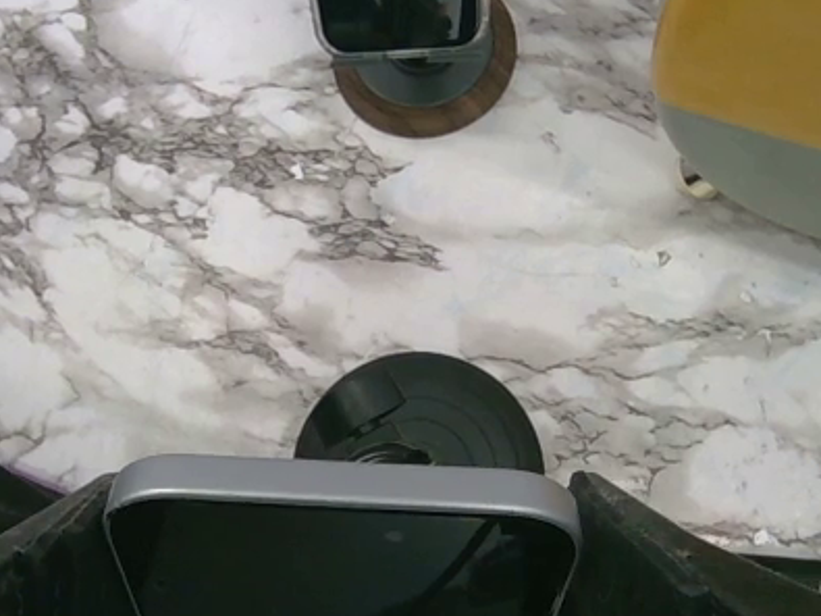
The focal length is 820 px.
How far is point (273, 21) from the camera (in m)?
0.43
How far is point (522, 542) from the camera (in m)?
0.13
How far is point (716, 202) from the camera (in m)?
0.38
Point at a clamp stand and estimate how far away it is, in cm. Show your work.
Location: (412, 98)
Endpoints: (358, 116), (517, 43)
Span in pixels = √((517 - 358)² + (116 - 43)²) = 175 px
Physical span ≈ 8.8 cm
Depth = focal length × physical span / span in pixels = 820 × 8.8 / 175 = 41.2 cm
